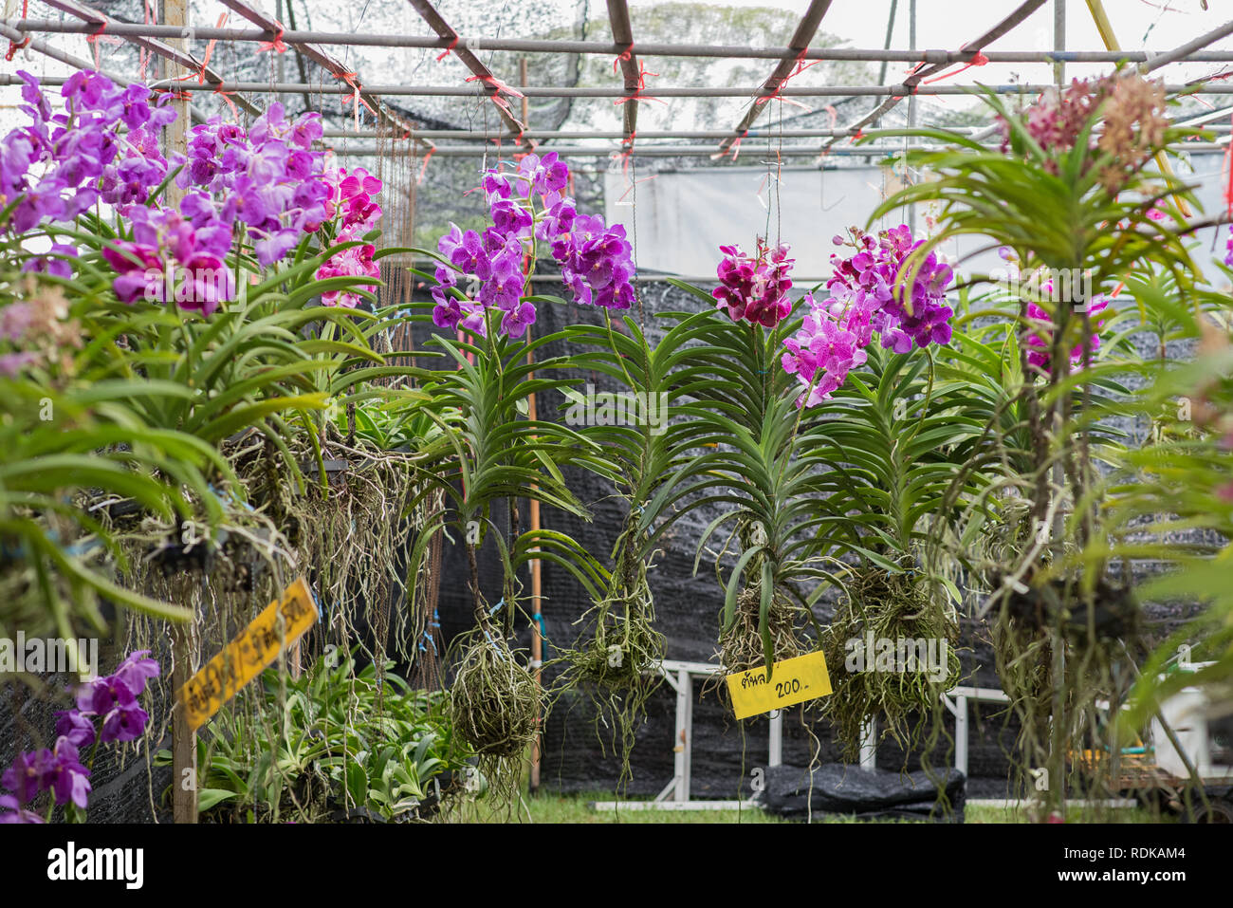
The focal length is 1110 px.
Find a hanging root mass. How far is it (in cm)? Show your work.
Pixel: (619, 661)
Endpoints: (619, 785), (636, 567)
Size in pixels = sqrt((636 - 619)^2 + (785 - 567)^2) = 219 px
Actual size ≈ 33.7 cm
Depth = focal length * actual size / size in pixels = 1110 * 33.7 / 219 = 170.8 cm
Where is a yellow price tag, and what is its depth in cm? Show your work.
Pixel: (248, 654)
Endpoints: (185, 713), (311, 594)
Size in pixels = sqrt((311 - 185)^2 + (713 - 594)^2) = 173 px
Actual size ≈ 20.3 cm
Depth = focal length * actual size / size in pixels = 1110 * 20.3 / 173 = 130.2 cm
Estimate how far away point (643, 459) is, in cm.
176.4
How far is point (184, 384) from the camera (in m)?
1.274
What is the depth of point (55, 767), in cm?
143.2
